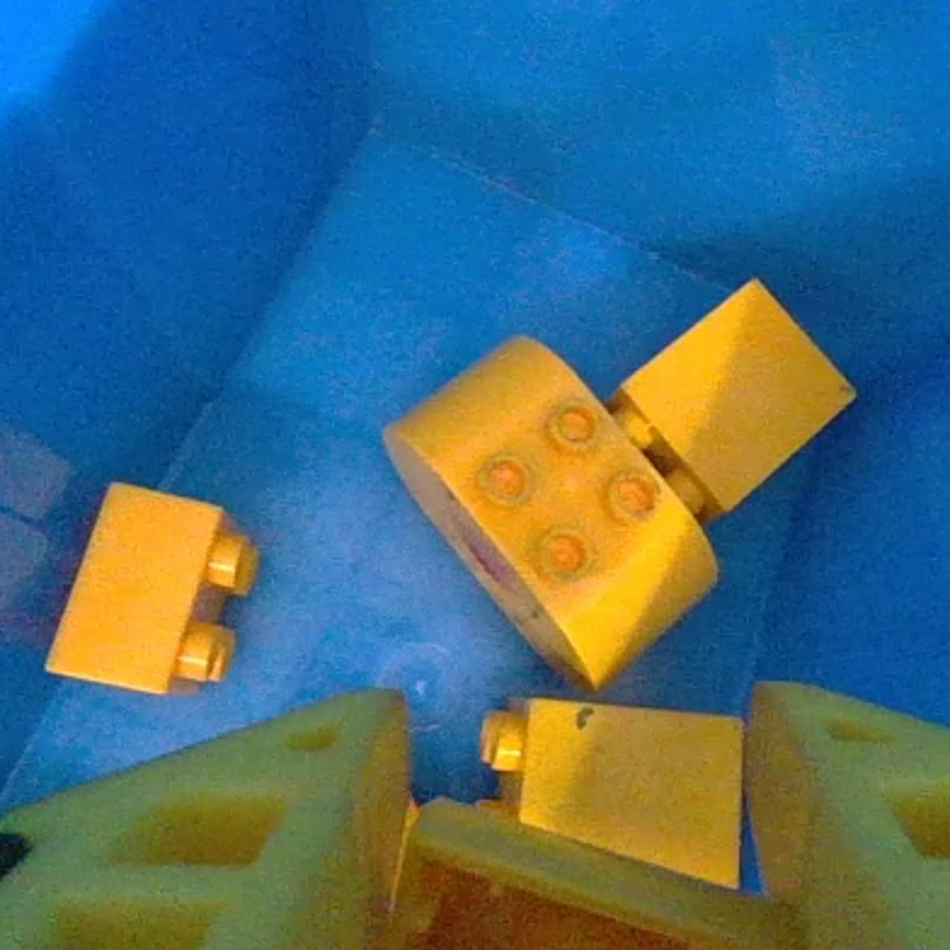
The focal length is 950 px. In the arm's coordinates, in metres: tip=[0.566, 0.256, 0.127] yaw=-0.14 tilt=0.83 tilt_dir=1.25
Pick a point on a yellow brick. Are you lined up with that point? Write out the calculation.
Yellow brick: at (631, 779)
Where the gripper would land if lowered vertically: (484, 732)
Offset right in the image ≈ 0.024 m
Offset up in the image ≈ -0.008 m
Image right, in the arm's axes = (cos(yaw), sin(yaw)) = (cos(-0.14), sin(-0.14)) = (0.990, -0.140)
Image up, in the arm's axes = (-sin(yaw), cos(yaw)) = (0.140, 0.990)
Move = offset right * image right + offset up * image up = 0.024 * (0.990, -0.140) + (-0.008) * (0.140, 0.990) = (0.023, -0.011) m
Target = tip + move = (0.566, 0.256) + (0.023, -0.011) = (0.589, 0.245) m
Distance to move = sqrt(0.023^2 + (-0.011)^2) = 0.025 m
Lined up (within 0.02 m)? 0.025 >= 0.02, so no
